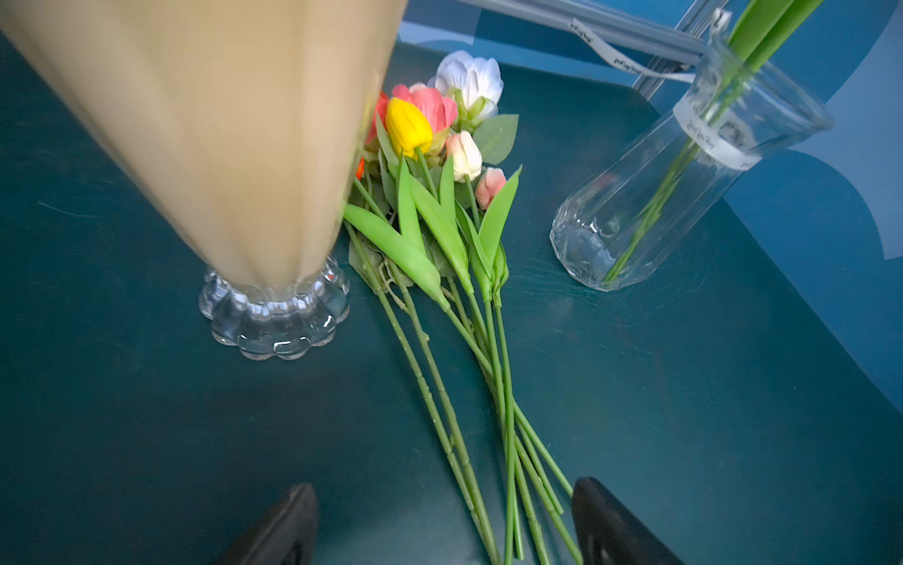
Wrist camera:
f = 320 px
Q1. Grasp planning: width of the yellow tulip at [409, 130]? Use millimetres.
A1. 32

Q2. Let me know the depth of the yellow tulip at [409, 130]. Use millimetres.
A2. 244

